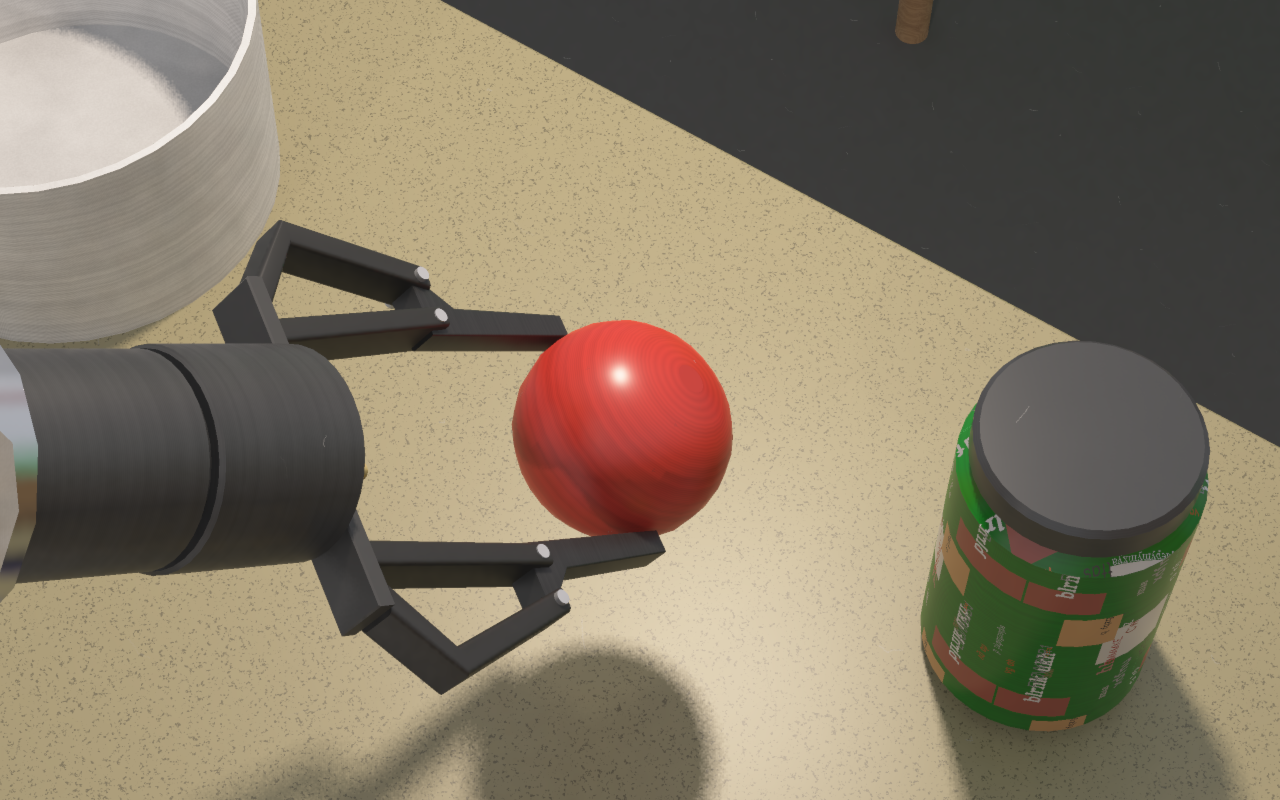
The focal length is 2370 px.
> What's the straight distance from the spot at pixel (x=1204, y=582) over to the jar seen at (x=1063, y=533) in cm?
16.3
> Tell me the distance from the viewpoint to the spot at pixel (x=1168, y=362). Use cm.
182.6
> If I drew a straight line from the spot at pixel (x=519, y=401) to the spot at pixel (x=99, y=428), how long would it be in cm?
19.6
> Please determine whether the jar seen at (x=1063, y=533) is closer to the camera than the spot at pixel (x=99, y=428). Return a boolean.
False
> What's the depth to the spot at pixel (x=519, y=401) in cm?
74.2
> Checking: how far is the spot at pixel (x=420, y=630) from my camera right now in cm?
64.0
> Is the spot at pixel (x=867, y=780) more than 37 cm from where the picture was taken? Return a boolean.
True
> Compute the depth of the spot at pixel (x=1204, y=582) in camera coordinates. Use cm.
85.9
